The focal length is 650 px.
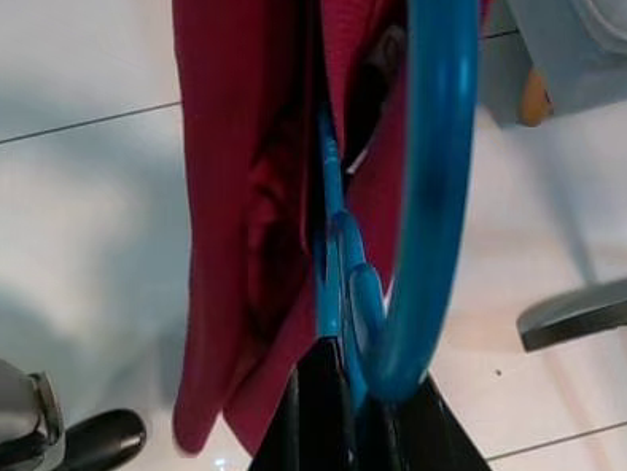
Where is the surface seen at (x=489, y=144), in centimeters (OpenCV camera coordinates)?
(24.6, -12.8, 92.1)

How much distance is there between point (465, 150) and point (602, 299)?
87.5 centimetres

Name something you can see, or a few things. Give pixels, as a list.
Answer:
- hook [435, 139]

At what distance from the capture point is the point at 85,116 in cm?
92.3

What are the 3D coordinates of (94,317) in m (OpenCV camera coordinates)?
(-0.288, 0.108, 0.835)

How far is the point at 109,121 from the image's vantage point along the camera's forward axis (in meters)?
0.921

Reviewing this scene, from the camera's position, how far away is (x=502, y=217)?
0.884 metres

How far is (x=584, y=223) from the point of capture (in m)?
0.884

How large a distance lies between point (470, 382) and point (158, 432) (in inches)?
15.67

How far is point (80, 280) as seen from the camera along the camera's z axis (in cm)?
85.0

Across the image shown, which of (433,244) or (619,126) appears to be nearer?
(433,244)

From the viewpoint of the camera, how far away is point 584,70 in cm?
68.6

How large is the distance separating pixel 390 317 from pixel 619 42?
61.7cm

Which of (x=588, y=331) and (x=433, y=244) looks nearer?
(x=433, y=244)

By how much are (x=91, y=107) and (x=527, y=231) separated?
634 mm

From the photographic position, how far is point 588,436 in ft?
2.623

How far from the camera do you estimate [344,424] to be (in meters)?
0.078

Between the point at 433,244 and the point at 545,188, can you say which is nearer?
the point at 433,244
